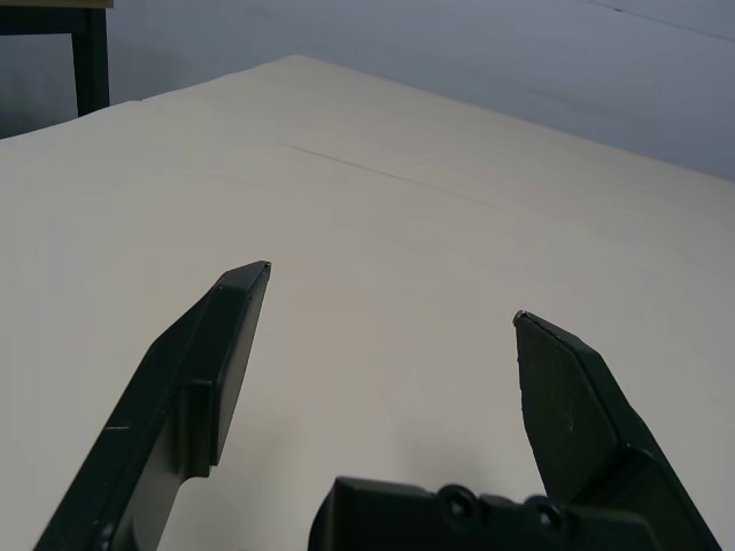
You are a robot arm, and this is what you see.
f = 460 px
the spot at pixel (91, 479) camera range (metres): 0.059
